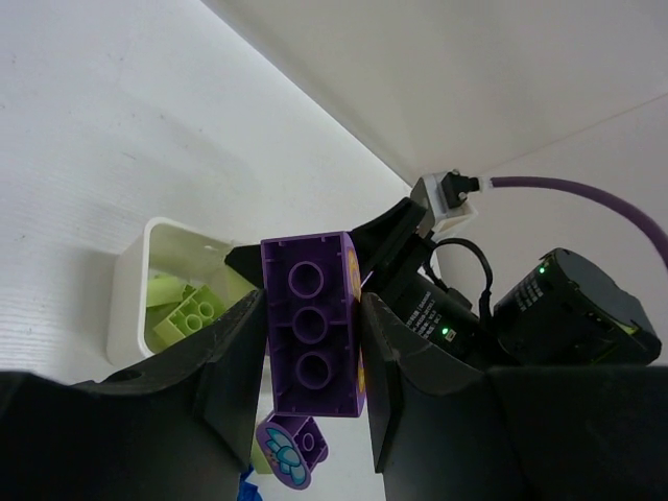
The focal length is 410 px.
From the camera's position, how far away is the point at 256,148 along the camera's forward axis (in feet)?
1.610

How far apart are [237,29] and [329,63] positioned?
15.2 centimetres

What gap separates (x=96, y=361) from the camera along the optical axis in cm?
27.1

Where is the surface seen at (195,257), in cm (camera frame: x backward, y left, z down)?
(-32.6, 11.3, 0.1)

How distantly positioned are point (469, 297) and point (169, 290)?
72.0 cm

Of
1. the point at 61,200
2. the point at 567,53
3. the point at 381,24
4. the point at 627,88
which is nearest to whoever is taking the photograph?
the point at 61,200

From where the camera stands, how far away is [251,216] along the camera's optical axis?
1.454 ft

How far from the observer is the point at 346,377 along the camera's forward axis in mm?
139

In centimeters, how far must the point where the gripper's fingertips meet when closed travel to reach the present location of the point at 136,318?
15.0

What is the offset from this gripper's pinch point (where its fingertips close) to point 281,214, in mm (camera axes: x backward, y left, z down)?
(-339, 60, -66)

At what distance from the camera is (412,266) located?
0.256m

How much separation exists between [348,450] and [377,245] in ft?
0.972

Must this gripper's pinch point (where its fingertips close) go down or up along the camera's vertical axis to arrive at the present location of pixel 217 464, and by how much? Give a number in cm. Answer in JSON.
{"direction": "down", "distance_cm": 2.4}

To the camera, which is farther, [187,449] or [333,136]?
[333,136]

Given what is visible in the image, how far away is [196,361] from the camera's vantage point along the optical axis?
0.083 meters

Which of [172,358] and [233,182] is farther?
[233,182]

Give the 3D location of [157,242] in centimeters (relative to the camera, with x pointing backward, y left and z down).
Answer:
(-29.5, 13.0, -1.0)

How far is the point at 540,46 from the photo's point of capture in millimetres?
635

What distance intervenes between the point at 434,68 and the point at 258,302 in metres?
0.645

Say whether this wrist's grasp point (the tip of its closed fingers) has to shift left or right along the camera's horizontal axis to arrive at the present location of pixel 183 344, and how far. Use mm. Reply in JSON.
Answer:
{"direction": "left", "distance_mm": 29}

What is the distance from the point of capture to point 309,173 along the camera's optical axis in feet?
1.873

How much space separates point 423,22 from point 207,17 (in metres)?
0.299

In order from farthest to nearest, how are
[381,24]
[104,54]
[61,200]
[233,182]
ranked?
1. [381,24]
2. [233,182]
3. [104,54]
4. [61,200]

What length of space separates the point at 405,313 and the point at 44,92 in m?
0.308

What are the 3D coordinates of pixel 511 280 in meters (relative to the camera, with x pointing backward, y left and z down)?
(-0.841, -0.363, 0.049)

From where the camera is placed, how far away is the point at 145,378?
2.79 inches
